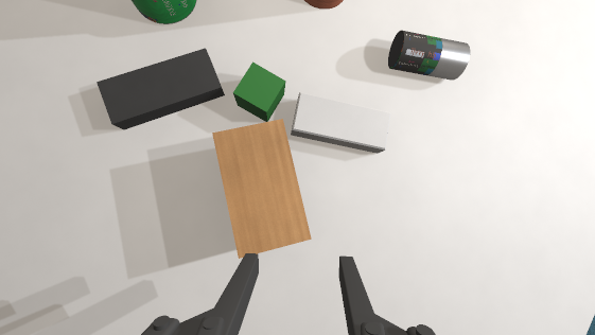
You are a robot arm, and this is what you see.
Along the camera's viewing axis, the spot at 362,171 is 250 mm out.
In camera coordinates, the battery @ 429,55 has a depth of 235 mm.
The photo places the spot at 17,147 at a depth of 227 mm.
